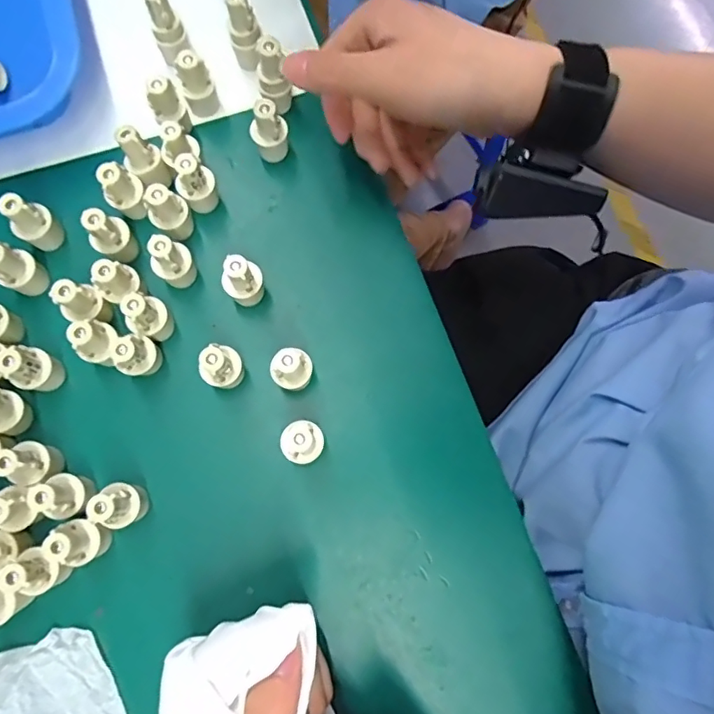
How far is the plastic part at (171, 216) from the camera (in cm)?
32.6
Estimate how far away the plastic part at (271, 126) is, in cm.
33.9
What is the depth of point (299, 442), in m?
0.283
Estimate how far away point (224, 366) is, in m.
0.296
